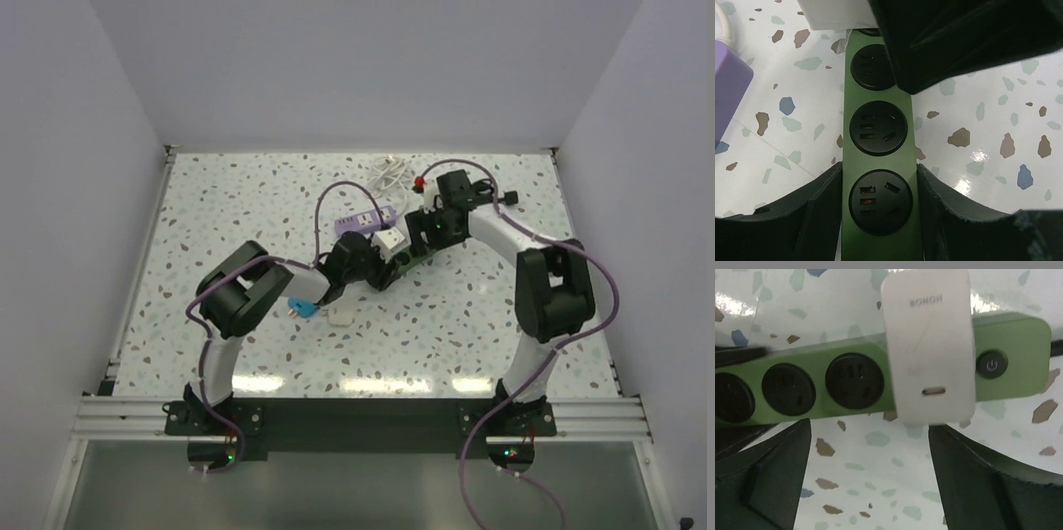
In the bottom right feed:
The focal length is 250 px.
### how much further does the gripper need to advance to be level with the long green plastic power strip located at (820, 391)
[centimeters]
2.4 centimeters ahead.

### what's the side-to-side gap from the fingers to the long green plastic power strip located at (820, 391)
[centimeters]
I'd say 3.1 centimeters to the left.

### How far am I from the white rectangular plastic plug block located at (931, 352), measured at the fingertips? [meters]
I'd put it at 0.074 meters.

